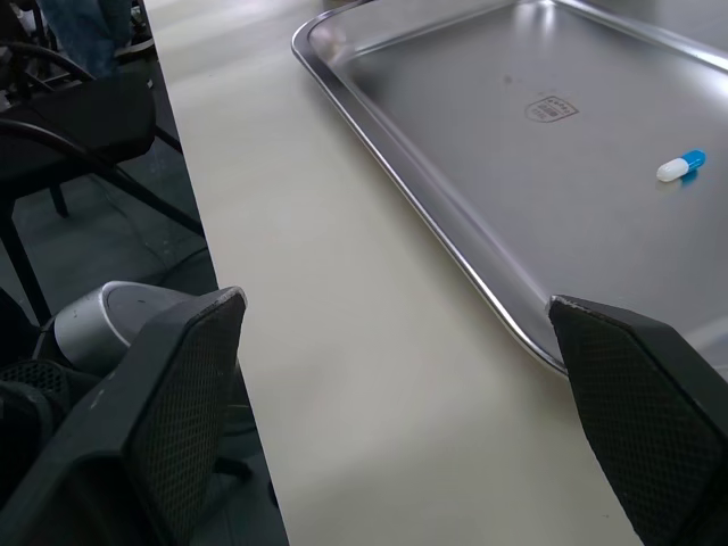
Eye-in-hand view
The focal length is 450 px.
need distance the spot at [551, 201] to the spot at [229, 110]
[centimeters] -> 20.9 centimeters
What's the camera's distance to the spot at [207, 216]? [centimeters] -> 21.9 centimeters
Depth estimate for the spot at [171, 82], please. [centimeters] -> 33.2 centimeters
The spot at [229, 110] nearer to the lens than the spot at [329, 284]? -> No
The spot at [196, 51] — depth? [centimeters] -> 36.3 centimeters
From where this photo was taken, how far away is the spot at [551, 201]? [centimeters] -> 17.9 centimeters
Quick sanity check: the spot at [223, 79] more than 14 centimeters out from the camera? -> Yes
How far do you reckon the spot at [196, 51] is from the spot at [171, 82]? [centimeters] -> 5.1 centimeters
